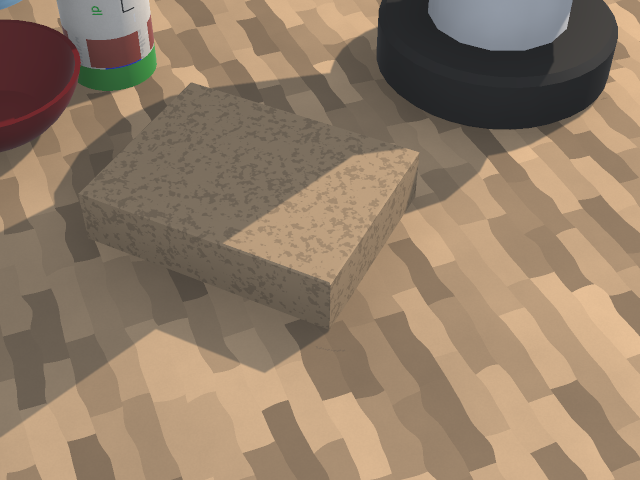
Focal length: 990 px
Is it the case that the spot at (497,115) is closer to the camera than the box at pixel (253,201)?
Answer:
No
Estimate the distance between the camera and the spot at (190,265).
Answer:
0.461 metres
Please tell me whether the spot at (337,314) or the spot at (385,49) is farther from the camera.
Answer:
The spot at (385,49)
the depth at the spot at (610,413)?
Answer:
0.413 metres
How far is the spot at (451,31) from where the picture was taken?
Answer:
0.551 metres
distance camera the spot at (506,85)
Answer:
0.526 metres
